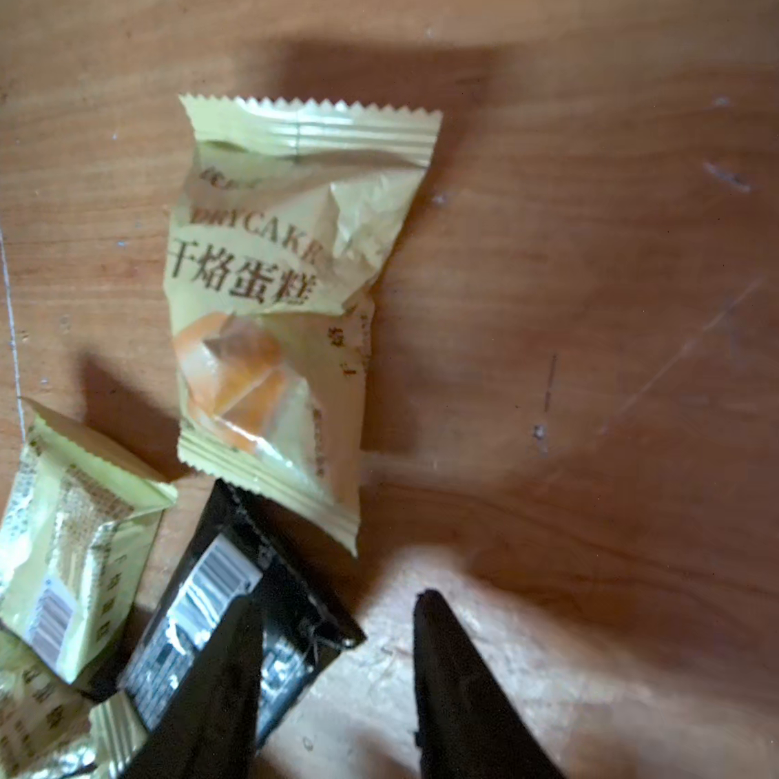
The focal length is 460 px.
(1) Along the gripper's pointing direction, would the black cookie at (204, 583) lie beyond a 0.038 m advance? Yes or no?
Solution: no
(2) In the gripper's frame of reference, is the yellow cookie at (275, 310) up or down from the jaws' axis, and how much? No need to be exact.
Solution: up by 0.06 m
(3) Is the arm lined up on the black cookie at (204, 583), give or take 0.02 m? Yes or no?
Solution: no
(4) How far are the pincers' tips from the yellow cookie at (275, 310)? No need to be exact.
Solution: ~0.06 m
